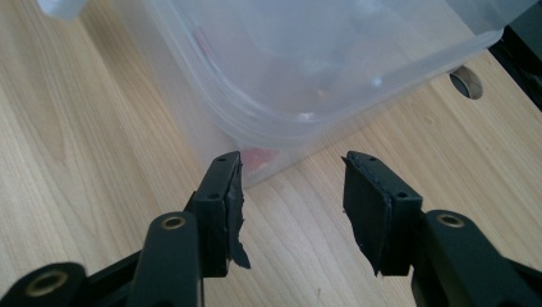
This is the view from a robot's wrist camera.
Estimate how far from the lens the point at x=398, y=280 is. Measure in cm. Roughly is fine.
21 cm
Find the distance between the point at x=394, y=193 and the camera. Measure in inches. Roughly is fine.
3 in
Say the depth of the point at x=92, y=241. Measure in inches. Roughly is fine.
6 in
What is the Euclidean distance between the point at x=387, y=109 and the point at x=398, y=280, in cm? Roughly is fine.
15 cm
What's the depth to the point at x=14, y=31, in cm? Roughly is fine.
19 cm
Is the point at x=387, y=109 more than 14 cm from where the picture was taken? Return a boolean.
True
